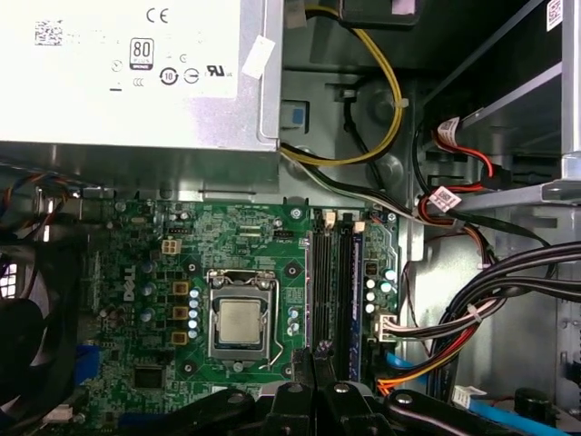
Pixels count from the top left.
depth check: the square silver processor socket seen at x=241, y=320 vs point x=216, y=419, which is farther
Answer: The square silver processor socket seen at x=241, y=320
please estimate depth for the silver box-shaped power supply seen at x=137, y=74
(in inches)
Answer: 5.2 in
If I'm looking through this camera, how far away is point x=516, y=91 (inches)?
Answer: 6.7 in
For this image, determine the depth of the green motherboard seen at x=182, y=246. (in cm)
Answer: 27.1 cm
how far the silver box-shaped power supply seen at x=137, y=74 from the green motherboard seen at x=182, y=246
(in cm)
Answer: 16.0 cm
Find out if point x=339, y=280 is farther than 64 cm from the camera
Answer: Nope
